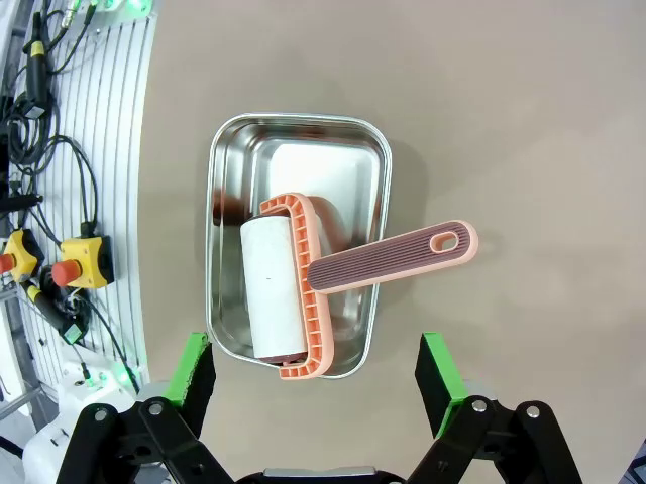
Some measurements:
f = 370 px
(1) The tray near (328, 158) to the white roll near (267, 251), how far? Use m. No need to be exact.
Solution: 0.09
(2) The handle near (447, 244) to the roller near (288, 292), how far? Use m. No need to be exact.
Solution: 0.11
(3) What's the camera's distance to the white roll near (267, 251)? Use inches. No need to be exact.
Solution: 10
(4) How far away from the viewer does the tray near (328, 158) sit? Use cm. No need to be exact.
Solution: 28
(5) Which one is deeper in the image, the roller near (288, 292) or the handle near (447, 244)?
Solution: roller
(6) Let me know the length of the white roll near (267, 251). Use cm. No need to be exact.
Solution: 10
